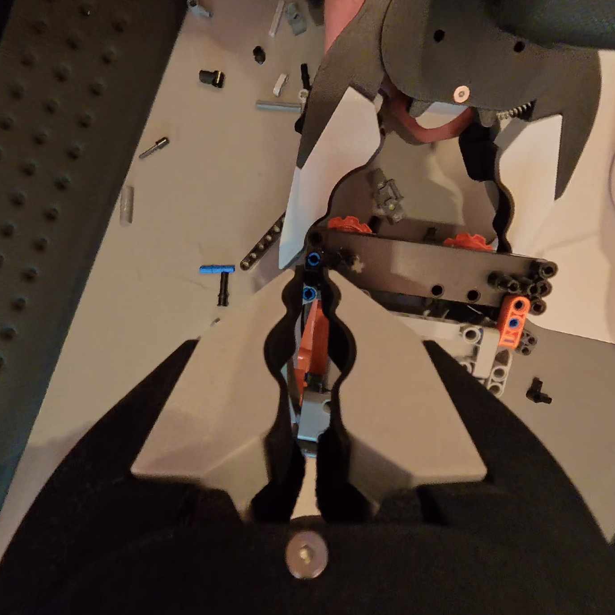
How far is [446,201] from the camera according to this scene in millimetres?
247

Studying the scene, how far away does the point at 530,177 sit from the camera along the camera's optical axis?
0.538 feet

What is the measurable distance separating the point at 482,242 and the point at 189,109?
21.3cm

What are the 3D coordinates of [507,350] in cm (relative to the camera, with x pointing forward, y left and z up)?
(17.2, -9.6, -2.0)

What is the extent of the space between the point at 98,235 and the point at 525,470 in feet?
0.912

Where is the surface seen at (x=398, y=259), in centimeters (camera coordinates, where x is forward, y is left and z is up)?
(16.3, -4.2, 2.2)

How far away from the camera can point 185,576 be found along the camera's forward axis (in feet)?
0.156

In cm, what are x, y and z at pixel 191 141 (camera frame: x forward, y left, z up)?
(25.3, 8.0, 11.7)

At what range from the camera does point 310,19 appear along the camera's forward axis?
0.245 meters

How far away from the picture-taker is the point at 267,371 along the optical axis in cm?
8.5

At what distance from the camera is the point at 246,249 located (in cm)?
25.6

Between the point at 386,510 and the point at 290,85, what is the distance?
0.267 m

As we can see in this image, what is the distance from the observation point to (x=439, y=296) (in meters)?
0.166

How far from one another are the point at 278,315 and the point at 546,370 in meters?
0.234

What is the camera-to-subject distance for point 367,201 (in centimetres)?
25.0

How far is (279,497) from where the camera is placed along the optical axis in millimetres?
250

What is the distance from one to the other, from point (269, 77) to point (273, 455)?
259 millimetres
